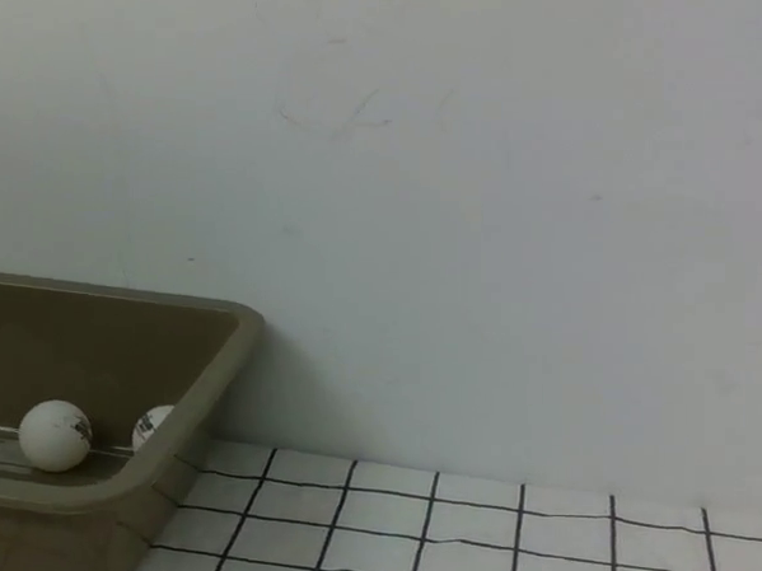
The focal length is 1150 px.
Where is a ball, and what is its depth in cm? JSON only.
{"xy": [56, 429], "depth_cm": 62.3}
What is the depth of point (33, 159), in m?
0.630
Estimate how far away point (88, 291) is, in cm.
63.9
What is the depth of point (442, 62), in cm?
55.0
